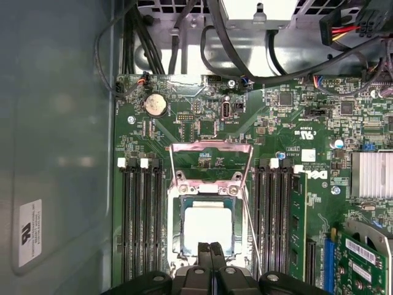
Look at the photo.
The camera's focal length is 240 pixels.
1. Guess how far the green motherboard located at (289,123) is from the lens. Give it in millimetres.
About 229 millimetres.
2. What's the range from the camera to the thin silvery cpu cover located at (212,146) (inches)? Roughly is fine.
It's about 9 inches away.
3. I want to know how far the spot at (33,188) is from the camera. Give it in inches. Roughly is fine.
5 inches from the camera.
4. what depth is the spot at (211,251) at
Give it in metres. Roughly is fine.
0.14 metres from the camera.
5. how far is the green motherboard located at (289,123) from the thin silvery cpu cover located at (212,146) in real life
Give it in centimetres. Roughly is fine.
About 8 centimetres.
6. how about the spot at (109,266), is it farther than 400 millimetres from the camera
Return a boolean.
false
